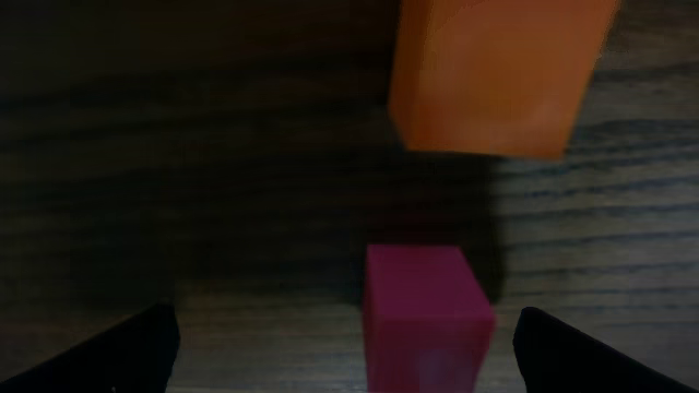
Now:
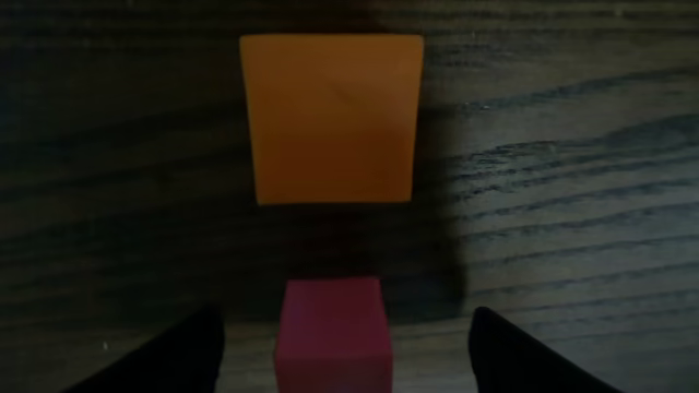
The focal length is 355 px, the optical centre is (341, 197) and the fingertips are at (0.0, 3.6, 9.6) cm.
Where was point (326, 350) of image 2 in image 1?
[425, 314]
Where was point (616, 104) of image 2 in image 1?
out of view
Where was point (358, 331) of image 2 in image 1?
[452, 297]
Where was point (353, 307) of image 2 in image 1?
[439, 274]
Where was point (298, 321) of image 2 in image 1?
[388, 285]
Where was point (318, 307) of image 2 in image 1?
[404, 272]
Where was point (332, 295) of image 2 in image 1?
[415, 262]
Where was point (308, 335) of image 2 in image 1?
[403, 299]
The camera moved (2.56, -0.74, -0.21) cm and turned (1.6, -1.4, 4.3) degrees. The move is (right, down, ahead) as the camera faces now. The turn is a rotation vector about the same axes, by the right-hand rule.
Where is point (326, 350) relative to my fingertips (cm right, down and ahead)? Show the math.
Same point in image 1: (425, 314)
Lens distortion: small
Without the rotation = (425, 314) rotated by (-1.6, 1.4, -4.3) degrees = (444, 319)
Disparity in x = 444 - 326 = 118 px
Pixels from centre = 444 - 341 = 103 px
Depth = (focal length * move right - pixels from centre * move ahead) / disparity = (355 * 2.56 - 103 * (-0.21)) / 118 = (908.8 - (-21.63)) / 118 = 930.43 / 118 = 7.9 cm
Right of the camera = (x - centre x) * depth / focal length = (326 - 341) * 7.9 / 355 = -0.3 cm
Down from the camera = (y - centre y) * depth / focal length = (350 - 197) * 7.9 / 355 = 3.4 cm
Offset = (right, down, depth) - fingertips = (-0.3, 3.4, 7.9) - (0.0, 3.6, 9.6) = (-0.3, -0.2, -1.7) cm
Between the fingers? yes
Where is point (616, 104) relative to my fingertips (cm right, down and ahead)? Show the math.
Same point in image 1: out of view, so can't triangulate
Depth ≈ 8.1 cm
Right of the camera = (x - centre x) * depth / focal length = (616 - 341) * 8.1 / 355 = 6.3 cm
Down from the camera = (y - centre y) * depth / focal length = (104 - 197) * 8.1 / 355 = -2.1 cm
Offset = (right, down, depth) - fingertips = (6.3, -2.1, 8.1) - (0.0, 3.6, 9.6) = (6.3, -5.7, -1.5) cm
Between the fingers? no
